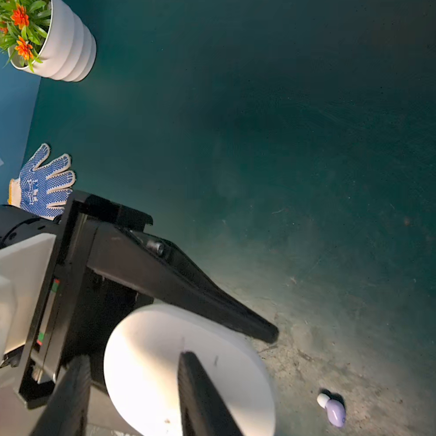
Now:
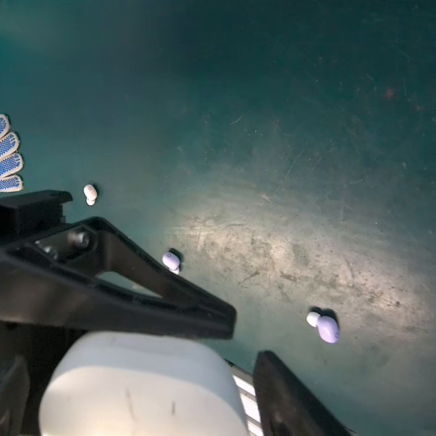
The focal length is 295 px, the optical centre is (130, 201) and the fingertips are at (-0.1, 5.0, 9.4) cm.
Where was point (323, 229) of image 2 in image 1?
[340, 319]
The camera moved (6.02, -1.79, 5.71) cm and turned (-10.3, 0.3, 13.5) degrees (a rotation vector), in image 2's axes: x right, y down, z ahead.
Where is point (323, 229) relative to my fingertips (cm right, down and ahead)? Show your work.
Same point in image 1: (340, 319)
Lens distortion: small
With the camera's turn undone = (340, 319) rotated by (10.3, -0.3, -13.5) degrees = (344, 212)
Parallax in x = 344 - 323 = 21 px
Pixels from centre = 344 - 130 = 214 px
Depth = (focal length × move right - pixels from centre × move ahead) / parallax = (295 × 6.02 - 214 × 5.71) / 21 = (1775.9 - 1221.94) / 21 = 553.96 / 21 = 26.4 cm
Right of the camera = (x - centre x) × depth / focal length = (323 - 130) × 26.4 / 295 = 17.3 cm
Down from the camera = (y - centre y) × depth / focal length = (229 - 201) × 26.4 / 295 = 2.5 cm
Offset = (right, down, depth) - fingertips = (17.3, 2.5, 26.4) - (-0.1, 5.0, 9.4) = (17.4, -2.5, 17.0) cm
Between the fingers? no
